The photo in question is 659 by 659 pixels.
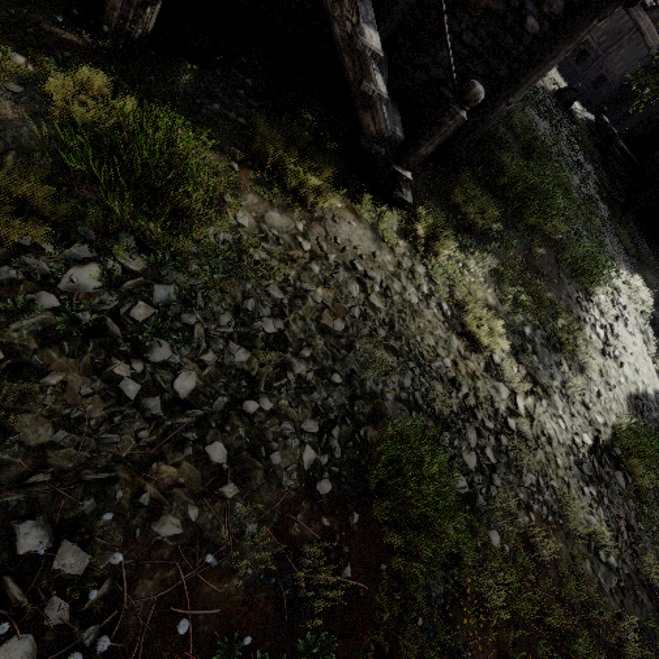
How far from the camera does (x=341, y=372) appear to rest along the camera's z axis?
401 centimetres

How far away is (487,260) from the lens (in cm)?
706

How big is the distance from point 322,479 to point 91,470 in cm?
161

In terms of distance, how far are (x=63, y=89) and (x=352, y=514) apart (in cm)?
414

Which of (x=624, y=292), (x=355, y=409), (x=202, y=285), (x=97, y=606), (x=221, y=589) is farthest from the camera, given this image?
(x=624, y=292)

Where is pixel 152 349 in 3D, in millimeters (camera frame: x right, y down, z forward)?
(-1241, 125, 3039)

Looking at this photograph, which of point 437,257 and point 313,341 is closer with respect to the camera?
point 313,341

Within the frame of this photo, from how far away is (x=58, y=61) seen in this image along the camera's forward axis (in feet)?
11.8

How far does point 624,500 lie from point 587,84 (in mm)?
35159

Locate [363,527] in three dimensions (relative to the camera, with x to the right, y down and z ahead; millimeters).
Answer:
(281, 1561, 3443)

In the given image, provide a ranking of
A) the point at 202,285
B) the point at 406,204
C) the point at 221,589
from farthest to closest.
the point at 406,204 > the point at 202,285 > the point at 221,589

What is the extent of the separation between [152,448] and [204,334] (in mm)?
912

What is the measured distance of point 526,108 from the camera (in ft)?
39.6

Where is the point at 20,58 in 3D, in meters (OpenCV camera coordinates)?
(-2.52, -2.23, 3.40)

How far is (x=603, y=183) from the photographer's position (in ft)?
49.6

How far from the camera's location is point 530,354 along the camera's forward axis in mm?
6343

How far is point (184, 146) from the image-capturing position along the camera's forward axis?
131 inches

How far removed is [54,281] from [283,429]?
1.91m

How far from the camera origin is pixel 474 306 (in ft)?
20.2

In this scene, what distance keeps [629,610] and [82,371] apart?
6.47 m

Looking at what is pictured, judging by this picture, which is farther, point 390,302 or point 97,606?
point 390,302

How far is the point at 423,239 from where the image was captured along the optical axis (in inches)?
231

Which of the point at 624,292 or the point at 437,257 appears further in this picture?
the point at 624,292
